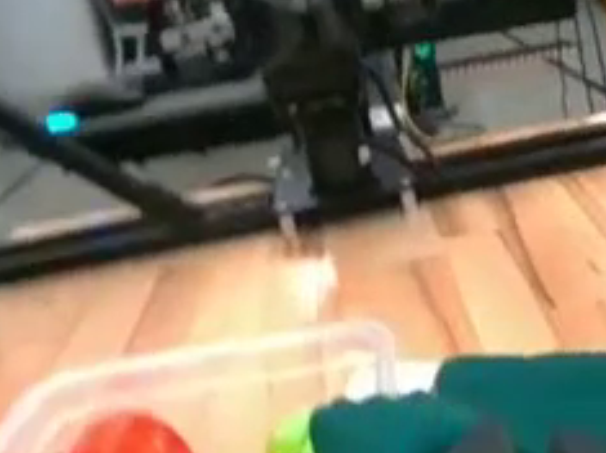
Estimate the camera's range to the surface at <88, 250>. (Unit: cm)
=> 77.3cm
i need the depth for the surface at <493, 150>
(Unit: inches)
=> 30.9in
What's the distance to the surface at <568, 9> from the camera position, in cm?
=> 102.9cm
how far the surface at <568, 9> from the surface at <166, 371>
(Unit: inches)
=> 32.1in
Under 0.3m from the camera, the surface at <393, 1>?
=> no
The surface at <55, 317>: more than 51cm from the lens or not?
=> yes
